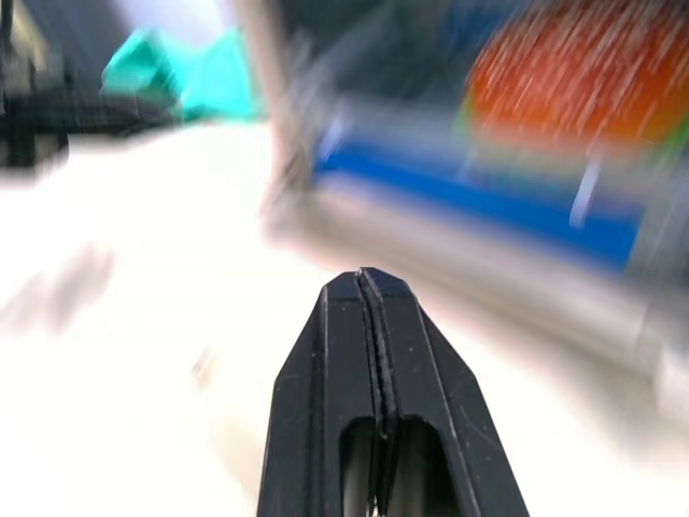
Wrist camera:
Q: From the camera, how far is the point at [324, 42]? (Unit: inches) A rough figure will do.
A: 10 in
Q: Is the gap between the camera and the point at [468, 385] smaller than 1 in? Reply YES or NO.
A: NO
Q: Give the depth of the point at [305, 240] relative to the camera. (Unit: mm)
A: 275 mm
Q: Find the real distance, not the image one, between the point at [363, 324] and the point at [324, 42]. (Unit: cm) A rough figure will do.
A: 24 cm
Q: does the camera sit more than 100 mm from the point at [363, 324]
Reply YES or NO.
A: NO
